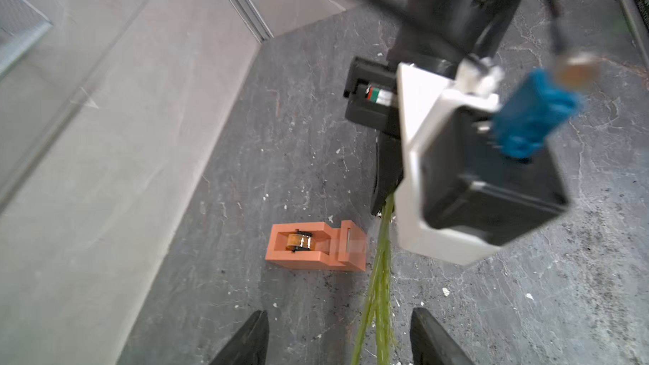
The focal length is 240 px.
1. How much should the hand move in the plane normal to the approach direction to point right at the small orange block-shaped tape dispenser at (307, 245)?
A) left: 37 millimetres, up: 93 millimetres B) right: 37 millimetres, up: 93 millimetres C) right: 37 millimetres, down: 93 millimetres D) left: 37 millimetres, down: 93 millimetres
D
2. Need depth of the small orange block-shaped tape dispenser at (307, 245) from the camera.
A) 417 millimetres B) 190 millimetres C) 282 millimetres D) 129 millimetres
C
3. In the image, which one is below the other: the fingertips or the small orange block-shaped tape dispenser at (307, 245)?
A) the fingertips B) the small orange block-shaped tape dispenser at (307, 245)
A
